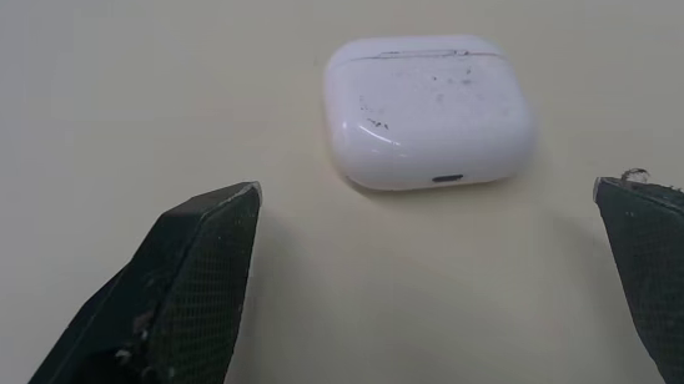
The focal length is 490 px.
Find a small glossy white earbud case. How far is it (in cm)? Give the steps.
Pixel: (427, 112)
Endpoints: (327, 118), (527, 104)
Apparent span = √((527 - 327)² + (118 - 104)²) = 200 px
True span ≈ 4.6 cm
Distance = focal length × true span / apparent span = 490 × 4.6 / 200 = 11.3 cm
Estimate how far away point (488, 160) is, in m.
0.108
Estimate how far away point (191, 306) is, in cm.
6.6
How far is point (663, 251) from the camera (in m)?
0.076
